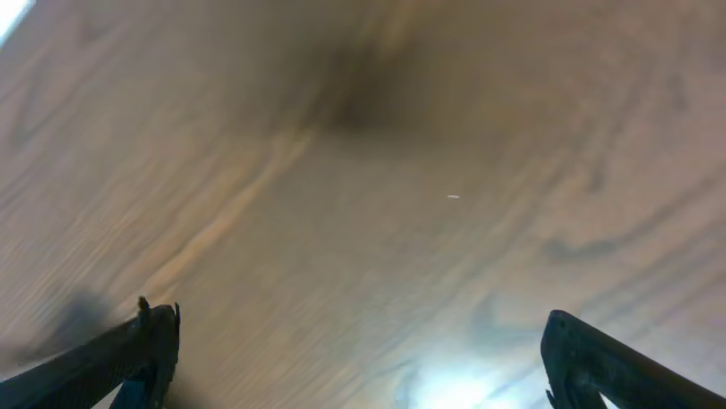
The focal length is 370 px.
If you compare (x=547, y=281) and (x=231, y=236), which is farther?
(x=231, y=236)

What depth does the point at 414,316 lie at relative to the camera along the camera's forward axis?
0.275 meters

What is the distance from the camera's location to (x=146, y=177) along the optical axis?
1.121ft

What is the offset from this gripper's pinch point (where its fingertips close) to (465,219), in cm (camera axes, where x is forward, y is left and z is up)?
(17.5, -7.8, 2.2)

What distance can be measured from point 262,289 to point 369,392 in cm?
11.7

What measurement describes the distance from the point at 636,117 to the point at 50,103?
1.728 ft

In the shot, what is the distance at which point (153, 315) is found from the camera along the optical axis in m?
0.086

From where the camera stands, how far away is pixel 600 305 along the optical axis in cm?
24.6

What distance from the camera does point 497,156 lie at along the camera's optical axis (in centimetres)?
26.7

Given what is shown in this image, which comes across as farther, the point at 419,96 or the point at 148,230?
the point at 148,230

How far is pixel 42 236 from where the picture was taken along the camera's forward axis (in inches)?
14.52

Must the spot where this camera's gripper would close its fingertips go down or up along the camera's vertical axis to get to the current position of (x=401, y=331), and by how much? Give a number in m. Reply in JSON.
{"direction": "down", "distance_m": 0.062}

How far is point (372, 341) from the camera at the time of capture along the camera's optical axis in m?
0.281

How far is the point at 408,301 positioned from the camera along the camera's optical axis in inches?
10.88

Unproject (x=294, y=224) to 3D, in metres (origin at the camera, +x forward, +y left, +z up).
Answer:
(0.302, 0.053, -0.018)

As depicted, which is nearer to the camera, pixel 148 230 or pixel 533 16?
pixel 533 16

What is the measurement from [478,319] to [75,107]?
42.8cm

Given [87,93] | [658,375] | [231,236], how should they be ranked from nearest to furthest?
[658,375], [231,236], [87,93]

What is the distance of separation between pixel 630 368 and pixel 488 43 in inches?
10.22

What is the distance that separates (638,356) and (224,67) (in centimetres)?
34.7

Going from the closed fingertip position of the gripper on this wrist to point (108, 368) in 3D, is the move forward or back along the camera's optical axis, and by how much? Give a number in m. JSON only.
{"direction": "back", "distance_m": 0.024}

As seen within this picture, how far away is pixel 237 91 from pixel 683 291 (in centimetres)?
36.3

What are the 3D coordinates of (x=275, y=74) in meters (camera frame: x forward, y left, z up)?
(0.316, 0.073, 0.110)

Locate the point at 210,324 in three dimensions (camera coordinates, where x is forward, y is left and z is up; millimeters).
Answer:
(316, 129, -105)

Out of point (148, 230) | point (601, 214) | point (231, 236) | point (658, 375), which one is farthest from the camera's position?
point (148, 230)

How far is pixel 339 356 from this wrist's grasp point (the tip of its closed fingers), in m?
0.211

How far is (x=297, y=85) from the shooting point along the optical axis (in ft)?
1.015
